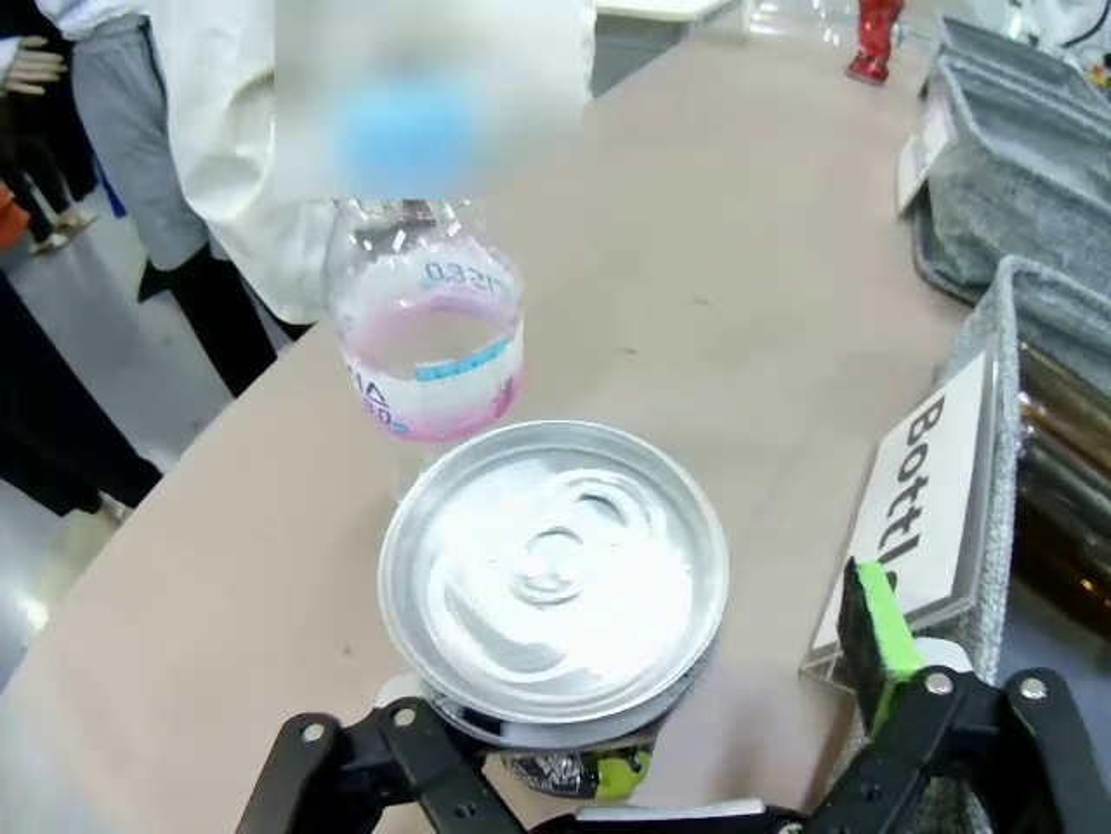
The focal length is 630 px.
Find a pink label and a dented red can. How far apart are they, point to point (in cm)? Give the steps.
Pink label: at (429, 329), depth ≈ 15.8 cm
Dented red can: at (875, 39), depth ≈ 56.5 cm
Offset in the image plane ≈ 58.4 cm
Depth offset = 56.5 - 15.8 = 40.7 cm
Total distance = √(offset in the image plane² + depth offset²) = √(58.4² + 40.7²) = 71.2 cm
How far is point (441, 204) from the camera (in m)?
0.145
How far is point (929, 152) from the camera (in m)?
0.369
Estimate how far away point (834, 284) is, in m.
0.347
